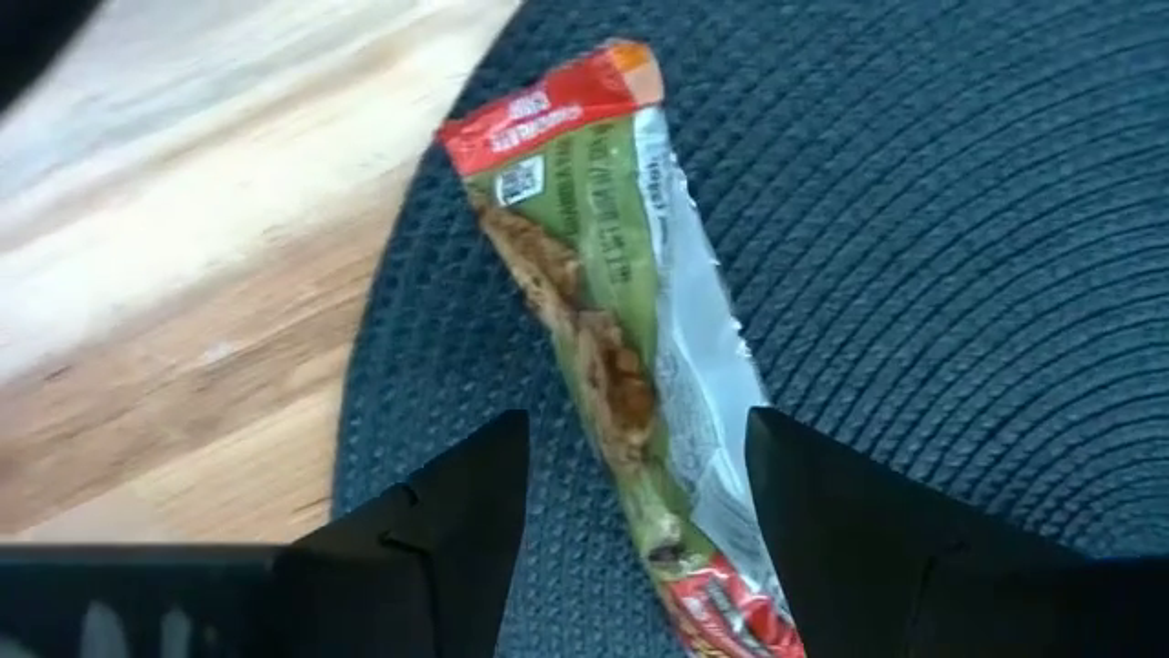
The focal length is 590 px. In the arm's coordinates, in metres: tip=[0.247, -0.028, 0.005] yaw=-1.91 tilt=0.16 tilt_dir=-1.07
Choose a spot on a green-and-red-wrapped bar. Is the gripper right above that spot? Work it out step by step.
Green-and-red-wrapped bar: pixel (603, 313)
Where the gripper would land: (644, 437)
Gap right in the picture ~ -0.007 m
Gap up in the picture ~ 0.023 m
Picture right, in the arm's axes = (cos(yaw), sin(yaw)) = (cos(-1.91), sin(-1.91)) = (-0.333, -0.943)
Picture up, in the arm's axes = (-sin(yaw), cos(yaw)) = (0.943, -0.333)
Move = gap right * picture right + gap up * picture up = -0.007 * (-0.333, -0.943) + 0.023 * (0.943, -0.333) = (0.024, -0.001) m
Goal = tip + move = (0.247, -0.028) + (0.024, -0.001) = (0.271, -0.029) m
Length of the move = sqrt(0.024**2 + (-0.001)**2) = 0.024 m
Lined up (within 0.02 m)? 0.024 >= 0.02, so no
